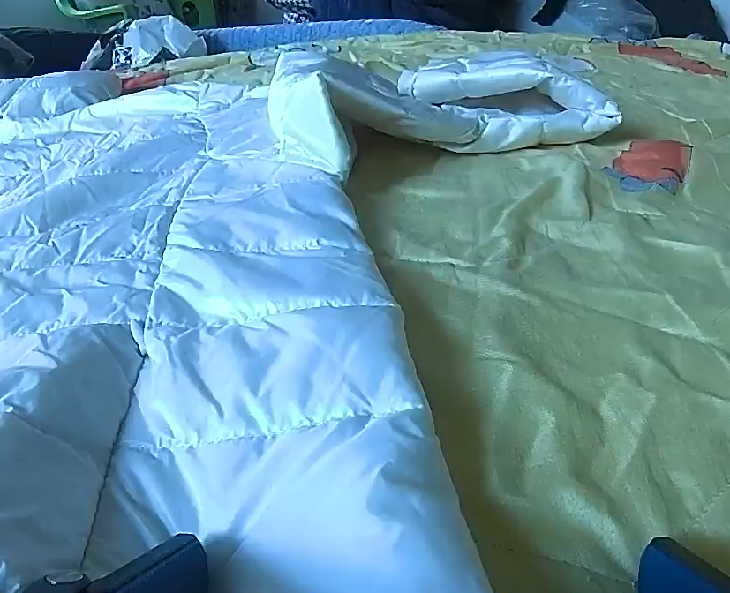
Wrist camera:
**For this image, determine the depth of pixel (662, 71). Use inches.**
23.4 in

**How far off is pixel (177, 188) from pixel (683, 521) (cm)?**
27.5 cm

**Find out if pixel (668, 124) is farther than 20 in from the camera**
No

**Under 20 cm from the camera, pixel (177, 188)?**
No

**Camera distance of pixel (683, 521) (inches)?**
5.6 in

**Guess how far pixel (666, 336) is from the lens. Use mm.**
208 mm

